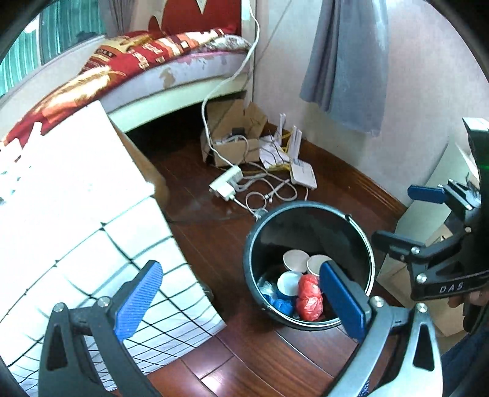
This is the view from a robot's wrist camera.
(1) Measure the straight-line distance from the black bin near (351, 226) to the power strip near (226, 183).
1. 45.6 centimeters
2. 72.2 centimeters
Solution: 1. 45.6 centimeters
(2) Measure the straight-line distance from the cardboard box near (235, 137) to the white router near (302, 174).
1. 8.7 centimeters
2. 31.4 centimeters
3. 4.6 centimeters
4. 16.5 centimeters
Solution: 2. 31.4 centimeters
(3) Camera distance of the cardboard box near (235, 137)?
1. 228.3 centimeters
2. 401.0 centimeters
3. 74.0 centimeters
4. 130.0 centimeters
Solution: 3. 74.0 centimeters
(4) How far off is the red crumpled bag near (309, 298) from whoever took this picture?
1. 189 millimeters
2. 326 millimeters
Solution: 2. 326 millimeters
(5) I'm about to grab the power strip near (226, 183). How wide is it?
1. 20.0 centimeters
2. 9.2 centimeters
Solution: 2. 9.2 centimeters
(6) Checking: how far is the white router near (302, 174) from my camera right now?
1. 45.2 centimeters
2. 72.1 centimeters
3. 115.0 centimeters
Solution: 2. 72.1 centimeters
